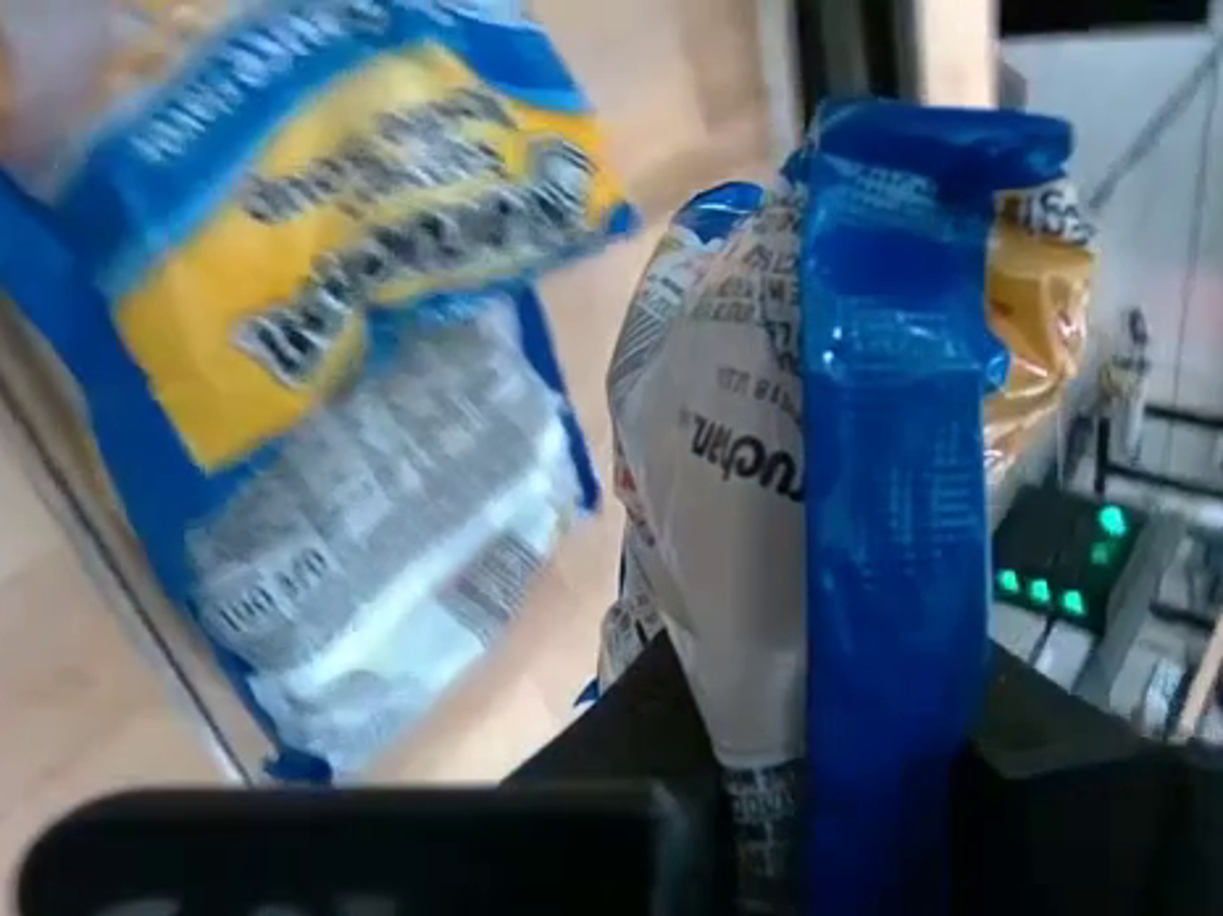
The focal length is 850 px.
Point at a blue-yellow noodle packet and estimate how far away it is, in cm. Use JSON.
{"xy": [264, 240], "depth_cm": 14.5}
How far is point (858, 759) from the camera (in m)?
0.064
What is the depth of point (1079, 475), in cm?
423.5
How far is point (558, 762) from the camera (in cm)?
6.1
